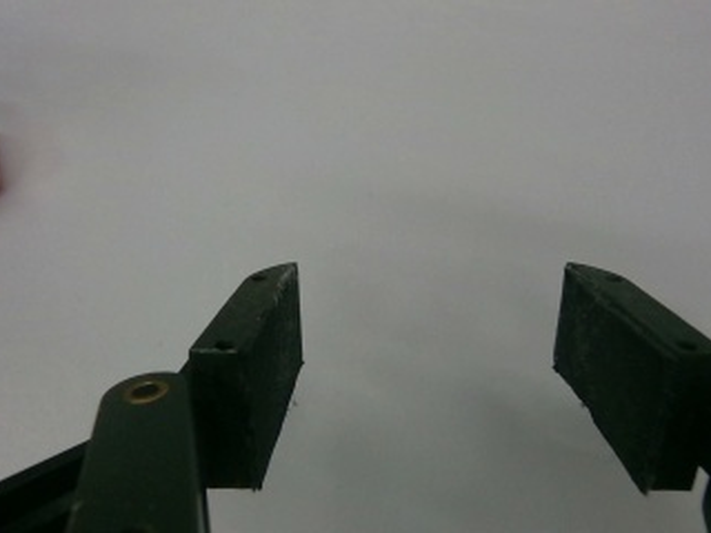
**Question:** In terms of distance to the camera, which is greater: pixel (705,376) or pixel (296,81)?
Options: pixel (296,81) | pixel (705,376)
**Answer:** pixel (296,81)

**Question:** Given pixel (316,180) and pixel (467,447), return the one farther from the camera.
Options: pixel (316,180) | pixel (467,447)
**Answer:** pixel (316,180)

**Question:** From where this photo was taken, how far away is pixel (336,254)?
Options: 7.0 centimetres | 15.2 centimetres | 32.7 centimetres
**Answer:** 15.2 centimetres

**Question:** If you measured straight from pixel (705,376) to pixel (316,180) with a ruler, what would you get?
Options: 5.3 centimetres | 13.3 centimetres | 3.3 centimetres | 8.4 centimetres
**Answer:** 13.3 centimetres

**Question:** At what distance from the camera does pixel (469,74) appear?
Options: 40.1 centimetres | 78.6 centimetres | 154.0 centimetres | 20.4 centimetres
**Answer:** 20.4 centimetres

